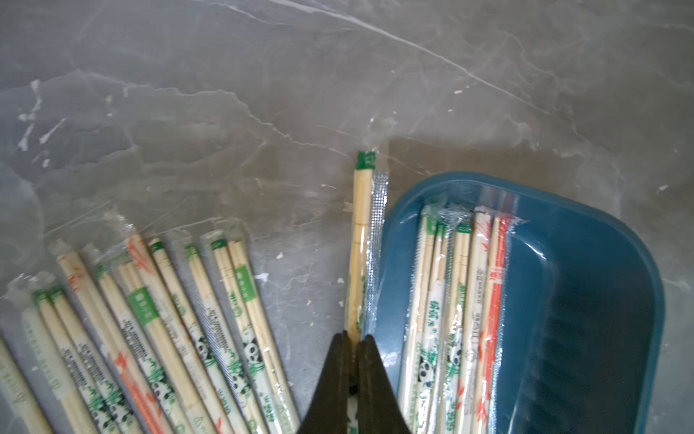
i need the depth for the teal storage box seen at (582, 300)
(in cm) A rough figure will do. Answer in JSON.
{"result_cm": 17}
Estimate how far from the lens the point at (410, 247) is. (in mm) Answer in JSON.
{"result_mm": 194}
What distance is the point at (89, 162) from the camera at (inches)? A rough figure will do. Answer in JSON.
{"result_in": 8}
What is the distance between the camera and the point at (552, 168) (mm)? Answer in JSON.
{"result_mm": 203}
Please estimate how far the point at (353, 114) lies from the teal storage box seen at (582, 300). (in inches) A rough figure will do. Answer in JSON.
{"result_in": 8}
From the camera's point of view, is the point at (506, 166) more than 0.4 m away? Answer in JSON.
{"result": false}
